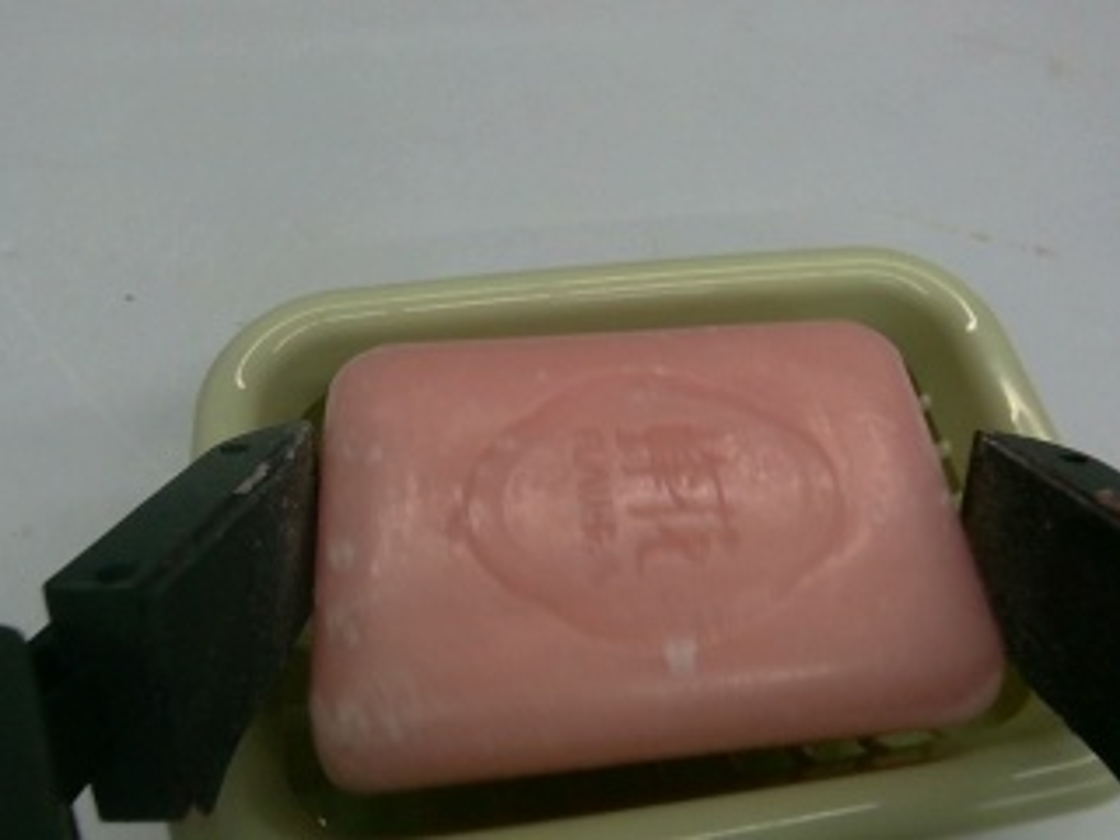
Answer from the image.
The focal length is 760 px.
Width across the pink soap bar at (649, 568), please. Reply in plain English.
The physical width of the pink soap bar at (649, 568) comes out to 69 mm.
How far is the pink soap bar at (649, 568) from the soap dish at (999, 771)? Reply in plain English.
From the pink soap bar at (649, 568) to the soap dish at (999, 771) it is 48 mm.
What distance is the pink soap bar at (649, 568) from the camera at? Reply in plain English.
Seen from the camera, the pink soap bar at (649, 568) lies at a depth of 86 mm.
